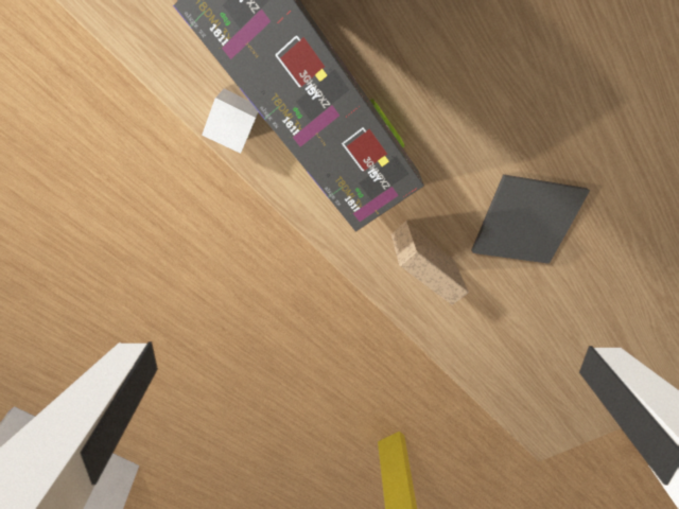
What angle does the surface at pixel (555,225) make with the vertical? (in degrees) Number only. 90
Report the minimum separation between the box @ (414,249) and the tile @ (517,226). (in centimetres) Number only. 2
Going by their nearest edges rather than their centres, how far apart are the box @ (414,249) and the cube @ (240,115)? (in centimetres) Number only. 14
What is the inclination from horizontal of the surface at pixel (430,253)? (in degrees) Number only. 90
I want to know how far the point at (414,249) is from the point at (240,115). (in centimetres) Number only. 16
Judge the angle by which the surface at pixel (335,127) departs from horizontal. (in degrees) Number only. 9
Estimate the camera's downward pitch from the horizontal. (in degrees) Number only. 56
